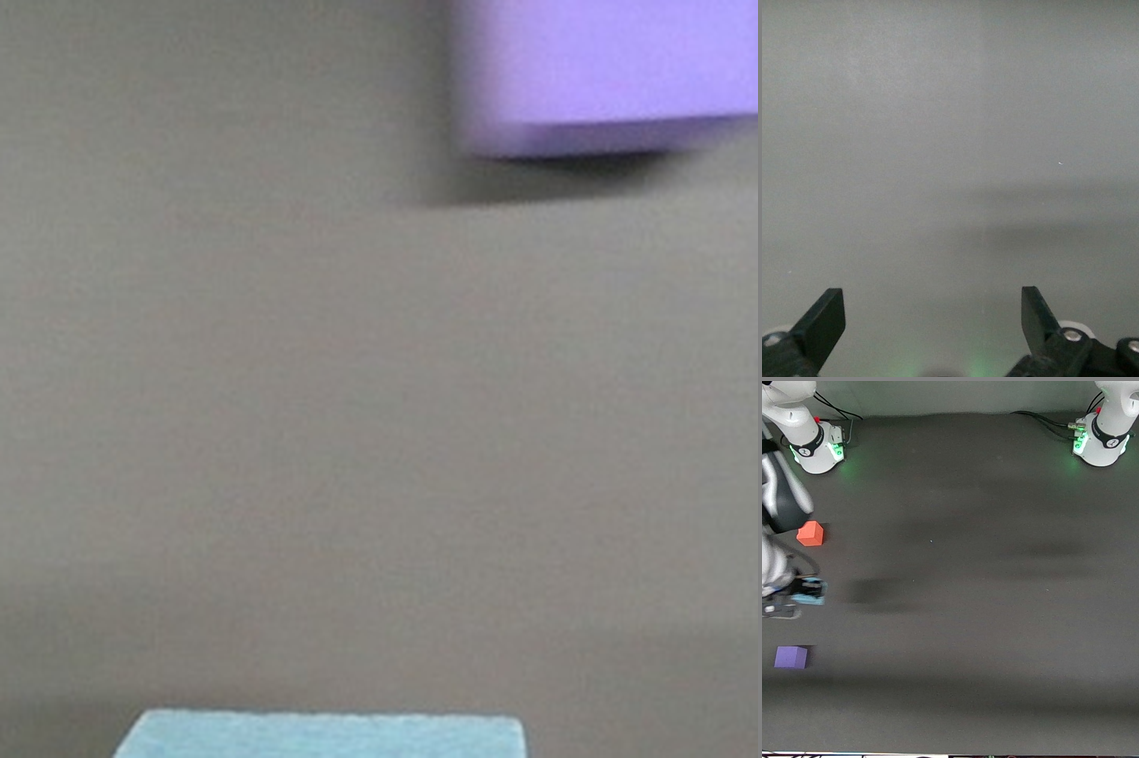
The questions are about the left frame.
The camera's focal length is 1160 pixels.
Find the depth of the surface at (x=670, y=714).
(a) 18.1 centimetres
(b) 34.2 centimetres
b
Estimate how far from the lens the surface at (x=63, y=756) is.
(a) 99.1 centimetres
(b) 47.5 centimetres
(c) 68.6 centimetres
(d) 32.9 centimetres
d
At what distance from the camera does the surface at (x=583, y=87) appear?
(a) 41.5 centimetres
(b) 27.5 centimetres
b
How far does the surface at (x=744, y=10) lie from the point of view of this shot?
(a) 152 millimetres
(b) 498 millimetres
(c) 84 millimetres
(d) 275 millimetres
d
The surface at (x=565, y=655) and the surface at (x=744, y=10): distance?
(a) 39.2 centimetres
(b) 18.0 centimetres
b
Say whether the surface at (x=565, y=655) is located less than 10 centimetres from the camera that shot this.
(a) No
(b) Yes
a
